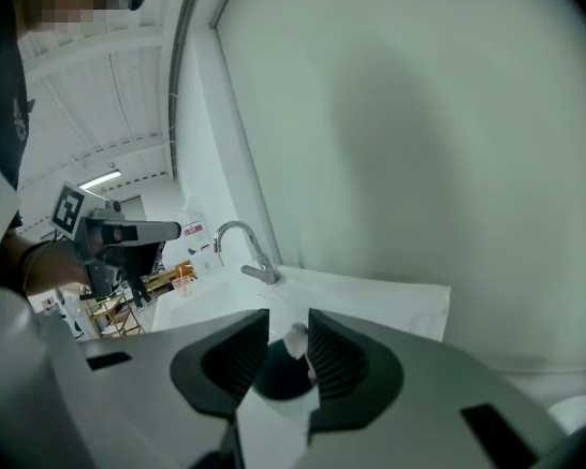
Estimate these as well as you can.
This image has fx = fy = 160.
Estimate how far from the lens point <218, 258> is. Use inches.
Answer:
62.8 inches
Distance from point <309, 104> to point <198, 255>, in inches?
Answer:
63.0 inches
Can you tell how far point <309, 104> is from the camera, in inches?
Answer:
16.7 inches
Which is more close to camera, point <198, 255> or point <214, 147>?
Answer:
point <214, 147>
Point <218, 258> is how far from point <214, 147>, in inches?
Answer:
46.8 inches
